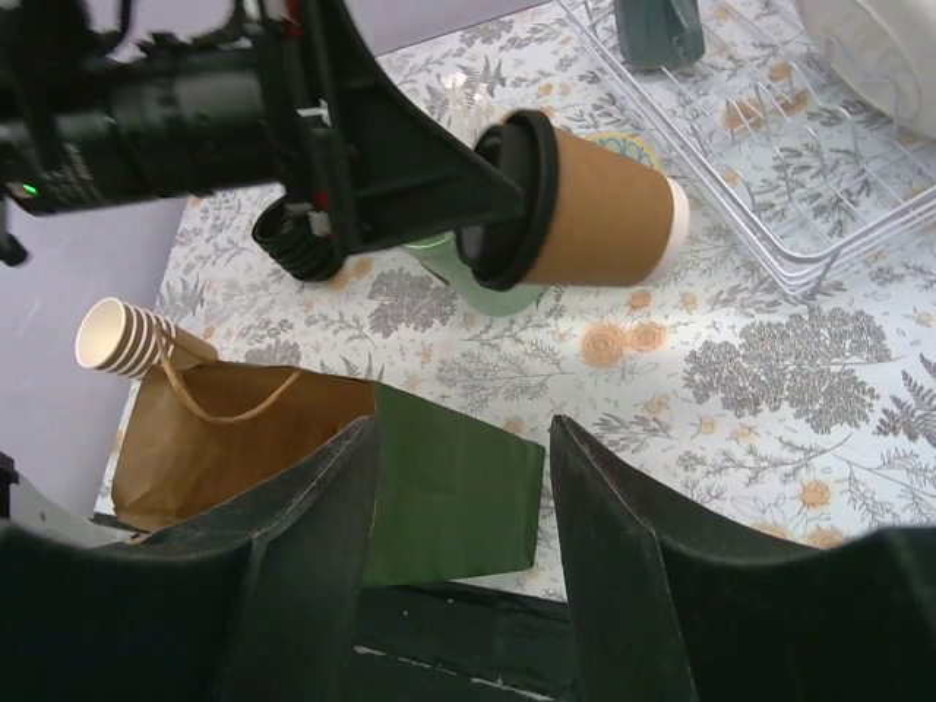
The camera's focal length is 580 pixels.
In distance from the camera, the bag at 215,454 compared with the takeout coffee at 606,220 is farther.
For horizontal centring in the image, the bag at 215,454 has to move to the right.
Relative to the takeout coffee at 606,220, the bag at 215,454 is on the left in the image.
Sliding the takeout coffee at 606,220 over to the bag at 215,454 would move it in the image in this vertical direction: down.
